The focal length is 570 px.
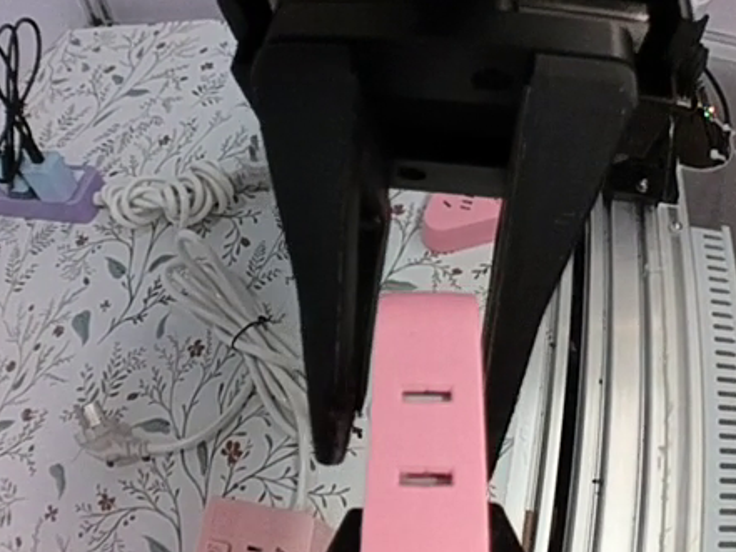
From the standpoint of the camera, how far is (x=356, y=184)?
0.352ft

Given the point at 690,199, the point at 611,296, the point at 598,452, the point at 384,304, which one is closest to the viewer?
the point at 384,304

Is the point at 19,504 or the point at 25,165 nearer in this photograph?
the point at 19,504

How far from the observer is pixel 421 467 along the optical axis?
2.94 inches

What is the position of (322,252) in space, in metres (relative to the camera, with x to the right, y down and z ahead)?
(-0.008, -0.004, 0.103)

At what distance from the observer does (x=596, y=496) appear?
33.0 centimetres

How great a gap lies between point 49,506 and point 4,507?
46 millimetres

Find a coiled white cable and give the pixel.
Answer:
(226, 331)

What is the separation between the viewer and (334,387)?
0.350 ft

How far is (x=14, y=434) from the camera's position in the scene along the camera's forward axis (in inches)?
15.46

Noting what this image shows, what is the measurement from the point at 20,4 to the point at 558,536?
2.890ft

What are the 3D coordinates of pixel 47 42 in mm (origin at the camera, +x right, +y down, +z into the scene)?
(-489, -338, 716)

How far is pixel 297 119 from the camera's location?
10.2cm

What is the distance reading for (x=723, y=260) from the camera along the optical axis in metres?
0.404

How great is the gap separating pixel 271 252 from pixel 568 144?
387mm

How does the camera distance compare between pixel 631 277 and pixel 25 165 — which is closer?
pixel 631 277

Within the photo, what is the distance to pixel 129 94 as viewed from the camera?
0.619 m

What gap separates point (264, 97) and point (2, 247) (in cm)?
53.9
